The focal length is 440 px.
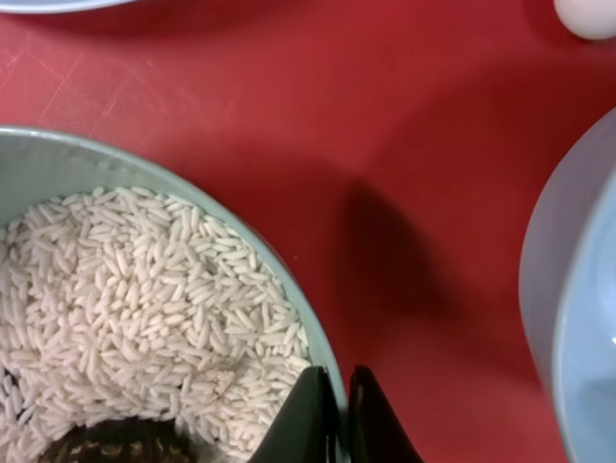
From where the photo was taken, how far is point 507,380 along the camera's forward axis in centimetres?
12.4

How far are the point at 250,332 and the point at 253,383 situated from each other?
0.014 m

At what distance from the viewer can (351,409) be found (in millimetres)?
79

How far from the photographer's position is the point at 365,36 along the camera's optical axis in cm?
11.2

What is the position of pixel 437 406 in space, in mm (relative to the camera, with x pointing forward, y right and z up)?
(127, 38, -52)

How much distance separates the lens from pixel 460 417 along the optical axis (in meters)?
0.127

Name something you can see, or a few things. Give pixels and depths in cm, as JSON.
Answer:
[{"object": "mint-green bowl", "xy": [110, 165], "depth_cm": 9.9}]

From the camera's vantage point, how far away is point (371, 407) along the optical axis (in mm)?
72

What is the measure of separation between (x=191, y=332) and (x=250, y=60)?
0.233 feet

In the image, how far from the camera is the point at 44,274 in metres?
0.112

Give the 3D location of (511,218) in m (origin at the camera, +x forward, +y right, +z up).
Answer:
(0.116, 0.056, 0.004)

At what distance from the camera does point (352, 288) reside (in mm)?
123

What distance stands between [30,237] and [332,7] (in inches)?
3.67

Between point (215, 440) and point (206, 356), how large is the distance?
0.078ft

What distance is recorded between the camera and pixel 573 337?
0.113 metres
